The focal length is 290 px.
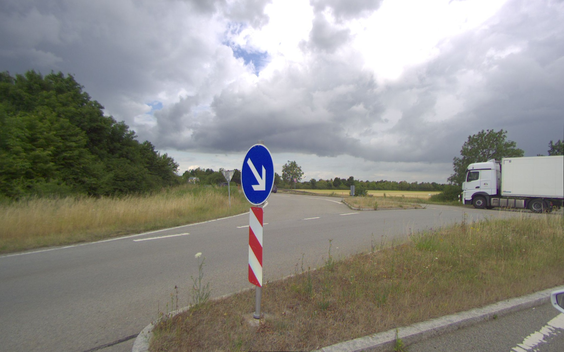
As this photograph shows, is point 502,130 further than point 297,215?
Yes

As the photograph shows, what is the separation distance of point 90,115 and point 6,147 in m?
5.77

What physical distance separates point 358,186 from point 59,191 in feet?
128

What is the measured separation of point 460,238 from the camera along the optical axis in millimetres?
6791

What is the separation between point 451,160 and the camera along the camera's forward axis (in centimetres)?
3692

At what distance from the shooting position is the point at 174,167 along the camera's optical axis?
40.5 meters

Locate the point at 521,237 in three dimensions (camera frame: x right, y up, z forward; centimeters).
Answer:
(560, -134, 681)

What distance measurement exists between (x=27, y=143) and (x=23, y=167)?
1.73 metres

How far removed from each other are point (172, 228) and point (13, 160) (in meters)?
14.4

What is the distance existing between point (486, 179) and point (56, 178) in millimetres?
31471

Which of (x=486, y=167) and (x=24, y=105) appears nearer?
(x=24, y=105)

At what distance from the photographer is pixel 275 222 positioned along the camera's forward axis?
10647 millimetres

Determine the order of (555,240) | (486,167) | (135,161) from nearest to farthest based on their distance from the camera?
(555,240)
(486,167)
(135,161)

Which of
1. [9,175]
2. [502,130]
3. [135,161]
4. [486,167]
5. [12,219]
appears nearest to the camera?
[12,219]

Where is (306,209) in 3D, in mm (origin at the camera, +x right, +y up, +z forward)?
(1211, -1604, 15454)

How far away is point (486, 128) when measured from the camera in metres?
34.8

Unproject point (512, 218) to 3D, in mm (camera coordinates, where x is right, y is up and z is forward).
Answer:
(7829, -1321, 9913)

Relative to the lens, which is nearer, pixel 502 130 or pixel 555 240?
pixel 555 240

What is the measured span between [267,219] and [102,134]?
21.4 meters

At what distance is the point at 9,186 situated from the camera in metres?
16.2

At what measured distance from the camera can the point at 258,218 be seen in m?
11.4

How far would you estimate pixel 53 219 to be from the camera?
32.2 ft

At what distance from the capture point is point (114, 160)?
2476 cm
